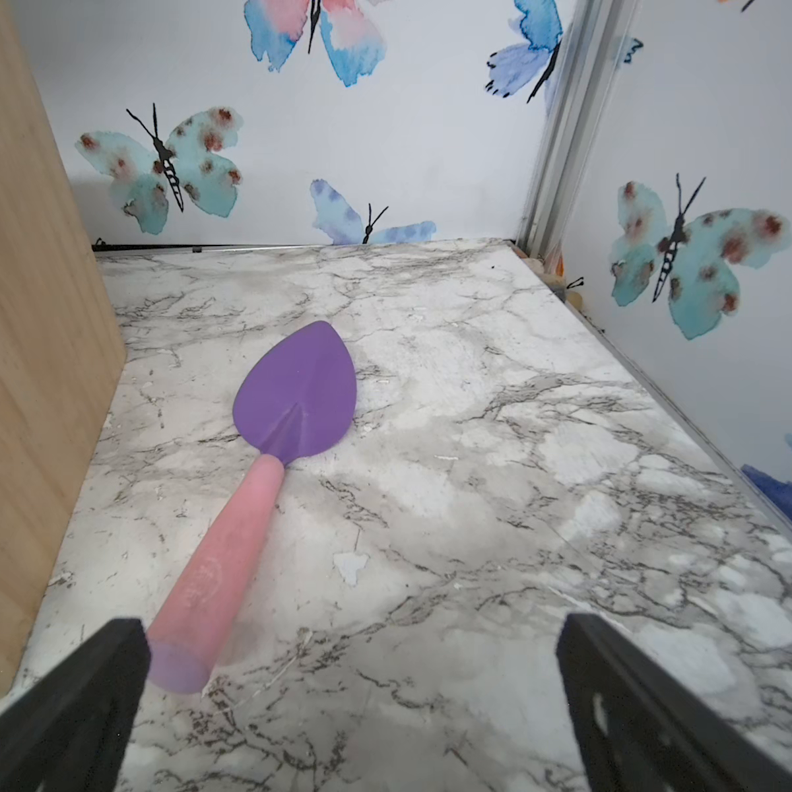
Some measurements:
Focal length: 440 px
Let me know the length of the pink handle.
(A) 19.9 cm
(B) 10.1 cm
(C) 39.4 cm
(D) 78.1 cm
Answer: B
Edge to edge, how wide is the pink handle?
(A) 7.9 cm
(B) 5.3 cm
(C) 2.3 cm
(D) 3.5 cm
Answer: C
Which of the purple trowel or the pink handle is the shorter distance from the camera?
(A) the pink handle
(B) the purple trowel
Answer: A
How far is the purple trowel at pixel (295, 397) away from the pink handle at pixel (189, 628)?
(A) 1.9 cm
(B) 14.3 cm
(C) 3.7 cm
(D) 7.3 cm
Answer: B
